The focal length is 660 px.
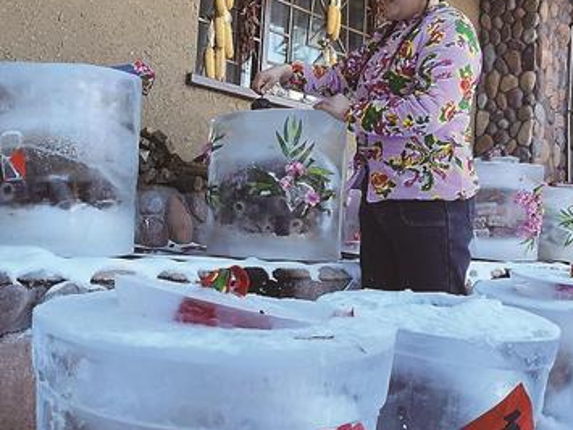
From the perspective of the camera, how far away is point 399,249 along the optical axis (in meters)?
1.76

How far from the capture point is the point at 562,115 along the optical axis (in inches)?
197

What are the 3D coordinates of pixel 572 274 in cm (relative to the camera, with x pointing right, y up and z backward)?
(68, -14, -173)

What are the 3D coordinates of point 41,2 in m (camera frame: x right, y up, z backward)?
(-0.86, 0.74, -2.22)

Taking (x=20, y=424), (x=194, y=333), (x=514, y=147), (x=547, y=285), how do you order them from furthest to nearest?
(x=514, y=147) → (x=547, y=285) → (x=20, y=424) → (x=194, y=333)

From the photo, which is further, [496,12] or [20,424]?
[496,12]

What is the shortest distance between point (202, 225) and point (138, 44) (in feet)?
2.70

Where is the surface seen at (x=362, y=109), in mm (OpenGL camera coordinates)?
(193, 278, -1788)

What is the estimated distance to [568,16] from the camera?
5032mm

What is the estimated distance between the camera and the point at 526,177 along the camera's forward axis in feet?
8.98

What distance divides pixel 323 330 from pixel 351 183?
1.21 metres

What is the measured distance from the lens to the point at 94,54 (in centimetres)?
242

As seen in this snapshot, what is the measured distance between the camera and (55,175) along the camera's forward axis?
4.16 ft

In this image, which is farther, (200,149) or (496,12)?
(496,12)

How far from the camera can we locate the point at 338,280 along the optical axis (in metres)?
1.75

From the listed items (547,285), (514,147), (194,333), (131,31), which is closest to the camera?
(194,333)

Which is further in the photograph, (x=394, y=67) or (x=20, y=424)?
(x=394, y=67)

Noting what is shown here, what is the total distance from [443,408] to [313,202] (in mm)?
748

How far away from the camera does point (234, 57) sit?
11.0 feet

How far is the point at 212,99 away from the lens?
2.89m

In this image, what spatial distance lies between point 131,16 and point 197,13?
1.20 feet

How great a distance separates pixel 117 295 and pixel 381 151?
108 centimetres

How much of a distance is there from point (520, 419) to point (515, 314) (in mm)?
182
